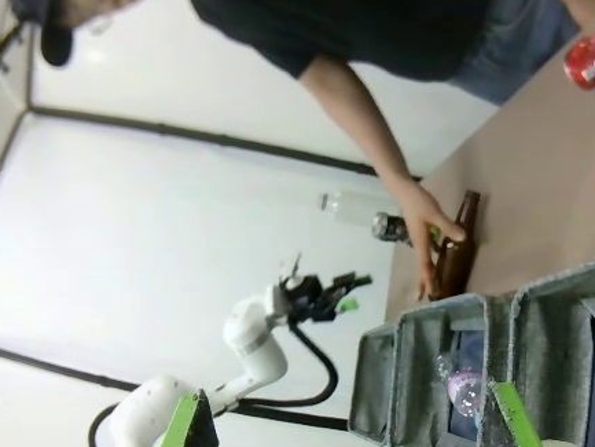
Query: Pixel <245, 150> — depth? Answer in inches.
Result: 68.4 inches.
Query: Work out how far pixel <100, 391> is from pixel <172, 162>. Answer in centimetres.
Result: 80.1 centimetres.
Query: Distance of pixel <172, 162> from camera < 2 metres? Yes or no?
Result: Yes.
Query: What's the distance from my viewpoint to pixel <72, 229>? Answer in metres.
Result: 1.586 metres.
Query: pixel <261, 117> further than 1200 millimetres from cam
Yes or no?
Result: Yes.
